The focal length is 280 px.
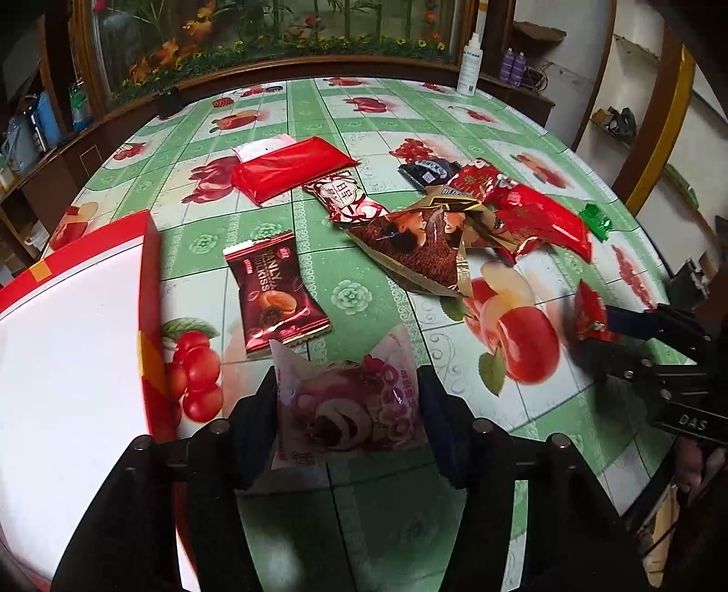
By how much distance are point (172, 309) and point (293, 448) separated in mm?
119

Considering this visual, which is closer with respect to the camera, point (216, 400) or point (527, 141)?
point (216, 400)

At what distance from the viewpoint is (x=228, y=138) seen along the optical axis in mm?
292

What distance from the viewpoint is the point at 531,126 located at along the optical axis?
39.2cm

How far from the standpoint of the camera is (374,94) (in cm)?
40.8

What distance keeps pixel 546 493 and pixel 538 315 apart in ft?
0.450

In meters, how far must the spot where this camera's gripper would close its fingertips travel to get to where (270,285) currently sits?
0.063

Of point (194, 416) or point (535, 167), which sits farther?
point (535, 167)

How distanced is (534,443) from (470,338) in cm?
8.4

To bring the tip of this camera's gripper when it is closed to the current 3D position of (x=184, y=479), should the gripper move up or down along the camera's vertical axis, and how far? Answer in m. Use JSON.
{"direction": "down", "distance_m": 0.019}

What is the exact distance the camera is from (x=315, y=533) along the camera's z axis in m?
0.089

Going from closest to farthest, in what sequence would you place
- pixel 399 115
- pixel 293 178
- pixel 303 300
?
pixel 303 300 → pixel 293 178 → pixel 399 115

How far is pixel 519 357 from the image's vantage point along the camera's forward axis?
13.9 cm

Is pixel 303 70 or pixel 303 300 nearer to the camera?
pixel 303 300

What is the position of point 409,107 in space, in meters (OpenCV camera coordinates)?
(0.097, -0.312, 0.374)

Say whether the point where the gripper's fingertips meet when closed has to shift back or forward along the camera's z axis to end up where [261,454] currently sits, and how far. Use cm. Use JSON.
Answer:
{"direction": "back", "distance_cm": 5.3}

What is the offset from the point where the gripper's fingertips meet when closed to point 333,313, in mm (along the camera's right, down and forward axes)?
(-9, -26, 22)

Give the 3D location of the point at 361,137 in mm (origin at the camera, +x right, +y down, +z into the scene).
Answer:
(13, -185, 284)

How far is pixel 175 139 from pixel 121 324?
13.08 inches

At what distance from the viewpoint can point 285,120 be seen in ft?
1.045

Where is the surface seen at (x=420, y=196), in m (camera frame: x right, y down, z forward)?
(0.058, -0.086, 0.219)

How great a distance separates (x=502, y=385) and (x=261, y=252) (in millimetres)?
156

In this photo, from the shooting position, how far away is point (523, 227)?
17.8cm

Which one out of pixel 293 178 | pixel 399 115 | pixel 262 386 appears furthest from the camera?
pixel 399 115

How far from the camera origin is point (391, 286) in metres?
0.165

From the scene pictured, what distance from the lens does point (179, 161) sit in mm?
263

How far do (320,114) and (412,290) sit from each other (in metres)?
0.319
